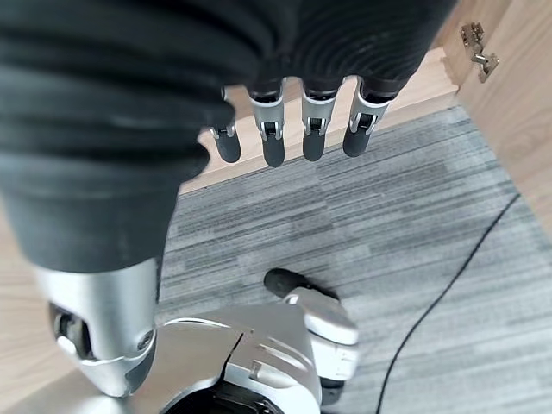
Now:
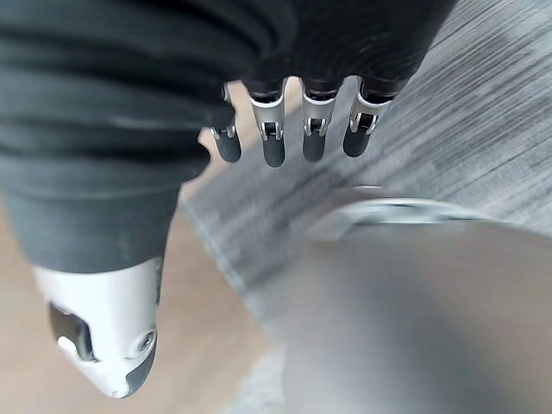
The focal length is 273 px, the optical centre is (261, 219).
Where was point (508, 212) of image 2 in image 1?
[416, 308]
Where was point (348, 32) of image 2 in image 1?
on the gripper
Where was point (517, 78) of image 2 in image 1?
[452, 201]
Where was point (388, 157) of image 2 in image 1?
[335, 229]
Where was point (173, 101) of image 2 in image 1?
on the gripper
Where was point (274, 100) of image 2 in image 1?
on the gripper
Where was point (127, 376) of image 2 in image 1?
on the gripper
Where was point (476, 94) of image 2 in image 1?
[416, 203]
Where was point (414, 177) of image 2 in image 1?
[350, 252]
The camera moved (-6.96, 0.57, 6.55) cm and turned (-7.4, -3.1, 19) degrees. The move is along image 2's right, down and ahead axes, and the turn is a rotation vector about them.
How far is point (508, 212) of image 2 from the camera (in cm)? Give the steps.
Match in image 1: (416, 308)
Lens distortion: small
With the camera's turn undone = (416, 308) rotated by (7.4, 3.1, -19) degrees = (448, 216)
Parallax in x = 448 - 508 = -60 px
Pixels from centre = 448 - 261 = 187 px
Depth = (focal length * move right - pixels from centre * move ahead) / parallax = (273 * (-6.96) - 187 * 6.55) / (-60) = (-1900.08 - 1224.85) / (-60) = -3124.93 / (-60) = 52.1 cm
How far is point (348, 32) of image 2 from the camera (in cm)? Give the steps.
Match in image 1: it moves with the camera, so can't triangulate
Depth ≈ 5.6 cm
